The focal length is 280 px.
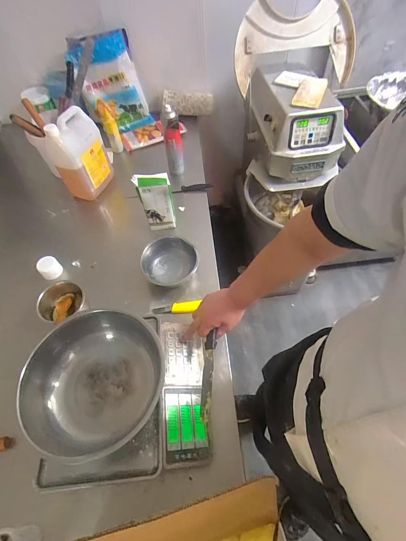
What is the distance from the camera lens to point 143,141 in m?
1.26

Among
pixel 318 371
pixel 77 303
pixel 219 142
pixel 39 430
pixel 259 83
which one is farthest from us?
pixel 219 142

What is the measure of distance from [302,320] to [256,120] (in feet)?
3.92

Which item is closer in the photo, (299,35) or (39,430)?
(39,430)

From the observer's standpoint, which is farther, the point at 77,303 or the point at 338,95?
the point at 338,95

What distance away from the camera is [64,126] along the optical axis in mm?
874

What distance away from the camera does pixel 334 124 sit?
1.08 meters

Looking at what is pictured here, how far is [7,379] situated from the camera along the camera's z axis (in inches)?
30.85

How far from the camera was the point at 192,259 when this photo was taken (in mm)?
895

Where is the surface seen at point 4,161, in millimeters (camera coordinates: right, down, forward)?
(-1212, -668, 1715)

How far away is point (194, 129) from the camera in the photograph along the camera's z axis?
56.29 inches

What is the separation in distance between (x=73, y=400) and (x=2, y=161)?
5.698 ft

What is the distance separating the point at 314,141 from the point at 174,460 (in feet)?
3.80

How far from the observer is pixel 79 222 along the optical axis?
107.1 cm

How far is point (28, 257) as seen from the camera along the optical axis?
99.3 cm

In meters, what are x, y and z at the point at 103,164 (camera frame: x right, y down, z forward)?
(-0.372, -0.396, 1.050)

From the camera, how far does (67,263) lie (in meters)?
0.98

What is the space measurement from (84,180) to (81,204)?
90 mm

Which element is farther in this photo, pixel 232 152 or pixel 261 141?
pixel 232 152

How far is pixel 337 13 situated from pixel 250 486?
5.246 ft

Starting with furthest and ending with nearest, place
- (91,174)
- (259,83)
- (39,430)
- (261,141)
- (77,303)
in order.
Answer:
(261,141)
(259,83)
(91,174)
(77,303)
(39,430)

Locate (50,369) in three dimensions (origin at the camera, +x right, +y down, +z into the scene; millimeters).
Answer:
(-308, 200, 569)

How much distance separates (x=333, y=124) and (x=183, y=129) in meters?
0.65
